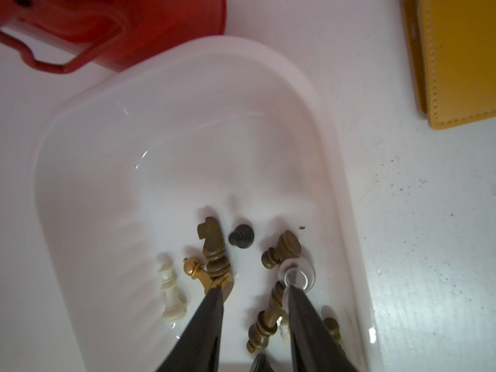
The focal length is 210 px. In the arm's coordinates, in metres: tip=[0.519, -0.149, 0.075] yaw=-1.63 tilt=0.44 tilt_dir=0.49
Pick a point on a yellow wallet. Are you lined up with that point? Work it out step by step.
Yellow wallet: pixel (478, 44)
Where the gripper would land: (270, 253)
Offset right in the picture ≈ 0.100 m
Offset up in the picture ≈ 0.109 m
Picture right, in the arm's axes = (cos(yaw), sin(yaw)) = (cos(-1.63), sin(-1.63)) = (-0.059, -0.998)
Picture up, in the arm's axes = (-sin(yaw), cos(yaw)) = (0.998, -0.059)
Move = offset right × picture right + offset up × picture up = 0.100 × (-0.059, -0.998) + 0.109 × (0.998, -0.059) = (0.103, -0.106) m
New position = tip + move = (0.519, -0.149) + (0.103, -0.106) = (0.622, -0.255) m
Distance to move = √(0.103² + (-0.106)²) = 0.148 m
Lined up (within 0.02 m)? 0.148 ≥ 0.02, so no
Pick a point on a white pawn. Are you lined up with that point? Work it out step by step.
White pawn: pixel (174, 313)
Where the gripper would land: (270, 253)
Offset right in the picture ≈ -0.079 m
Offset up in the picture ≈ -0.056 m
Picture right, in the arm's axes = (cos(yaw), sin(yaw)) = (cos(-1.63), sin(-1.63)) = (-0.059, -0.998)
Picture up, in the arm's axes = (-sin(yaw), cos(yaw)) = (0.998, -0.059)
Move = offset right × picture right + offset up × picture up = -0.079 × (-0.059, -0.998) + (-0.056) × (0.998, -0.059) = (-0.051, 0.082) m
New position = tip + move = (0.519, -0.149) + (-0.051, 0.082) = (0.468, -0.067) m
Distance to move = √((-0.051)² + 0.082²) = 0.097 m
Lined up (within 0.02 m)? 0.097 ≥ 0.02, so no
